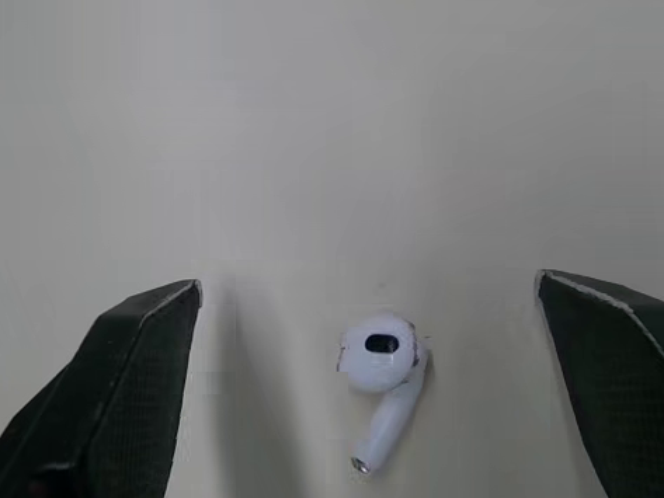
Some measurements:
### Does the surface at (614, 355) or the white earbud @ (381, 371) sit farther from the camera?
The white earbud @ (381, 371).

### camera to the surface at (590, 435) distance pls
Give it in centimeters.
I'd estimate 8.6 cm.

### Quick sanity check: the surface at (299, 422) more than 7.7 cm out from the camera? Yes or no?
yes

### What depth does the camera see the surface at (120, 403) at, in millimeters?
The surface at (120, 403) sits about 66 mm away.

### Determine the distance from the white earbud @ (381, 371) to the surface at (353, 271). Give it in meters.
Around 0.022 m.

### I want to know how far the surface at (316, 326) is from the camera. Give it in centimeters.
Depth: 11.1 cm.

